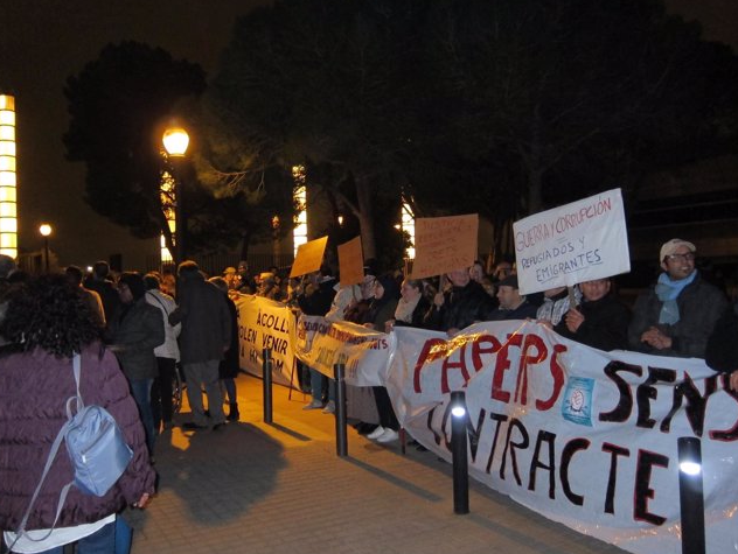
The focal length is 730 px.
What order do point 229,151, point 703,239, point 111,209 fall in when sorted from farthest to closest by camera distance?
point 703,239 → point 111,209 → point 229,151

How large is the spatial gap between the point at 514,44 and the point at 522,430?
14.7 metres

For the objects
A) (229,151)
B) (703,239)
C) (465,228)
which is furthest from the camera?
(703,239)

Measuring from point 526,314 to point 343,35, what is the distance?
1638 cm

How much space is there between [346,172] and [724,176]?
27.3 meters

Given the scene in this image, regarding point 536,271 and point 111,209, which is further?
point 111,209

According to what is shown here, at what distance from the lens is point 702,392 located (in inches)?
171

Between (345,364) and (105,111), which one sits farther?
(105,111)

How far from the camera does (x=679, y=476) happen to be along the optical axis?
13.1 ft

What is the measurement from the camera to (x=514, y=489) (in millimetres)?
5462

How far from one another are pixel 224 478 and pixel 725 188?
41.5 m

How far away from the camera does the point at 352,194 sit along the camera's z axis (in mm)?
29232

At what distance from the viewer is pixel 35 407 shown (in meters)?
3.00

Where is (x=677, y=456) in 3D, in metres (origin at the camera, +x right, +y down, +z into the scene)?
(1.72, 1.00, 4.07)

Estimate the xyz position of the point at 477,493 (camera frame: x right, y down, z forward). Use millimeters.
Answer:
(893, 1796, 6035)

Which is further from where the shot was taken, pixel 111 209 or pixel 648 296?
pixel 111 209

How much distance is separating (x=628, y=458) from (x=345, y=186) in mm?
24840

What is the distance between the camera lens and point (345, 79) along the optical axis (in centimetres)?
2082

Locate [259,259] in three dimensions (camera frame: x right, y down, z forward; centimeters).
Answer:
(-591, -95, 3937)

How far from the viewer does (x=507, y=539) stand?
5.02 m

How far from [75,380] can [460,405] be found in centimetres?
307

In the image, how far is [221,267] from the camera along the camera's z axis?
38184 mm

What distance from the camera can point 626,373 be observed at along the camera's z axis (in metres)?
4.71
